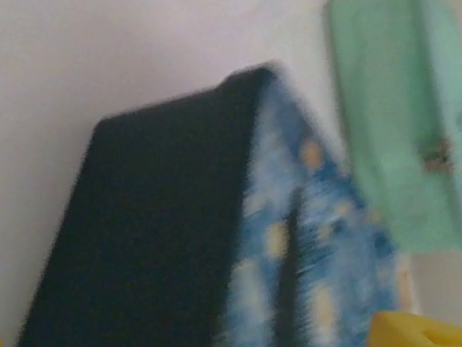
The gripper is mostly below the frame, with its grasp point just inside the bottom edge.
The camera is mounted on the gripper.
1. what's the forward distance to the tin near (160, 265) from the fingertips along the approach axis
Close to 0.049 meters.
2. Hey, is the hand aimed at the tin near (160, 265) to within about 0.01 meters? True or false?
false
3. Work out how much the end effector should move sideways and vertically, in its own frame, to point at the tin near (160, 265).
The gripper should go 0.006 meters left and 0.023 meters down.
